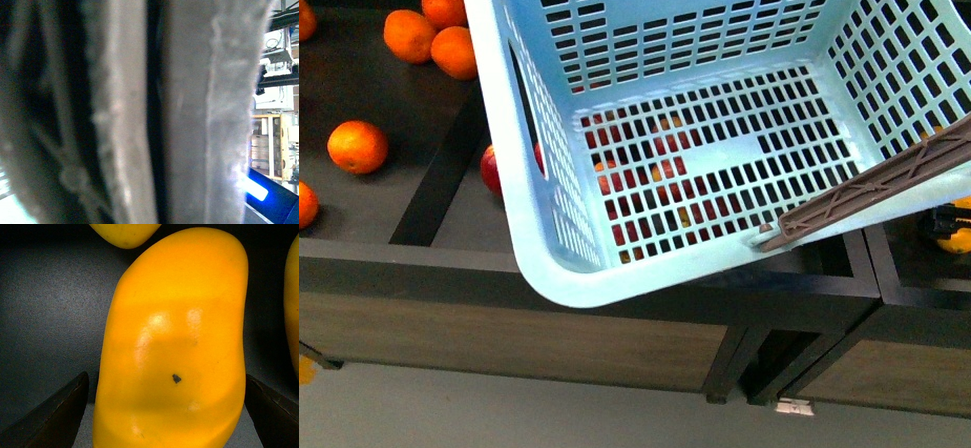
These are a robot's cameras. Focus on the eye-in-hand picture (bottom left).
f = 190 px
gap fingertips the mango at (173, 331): 4.4 cm
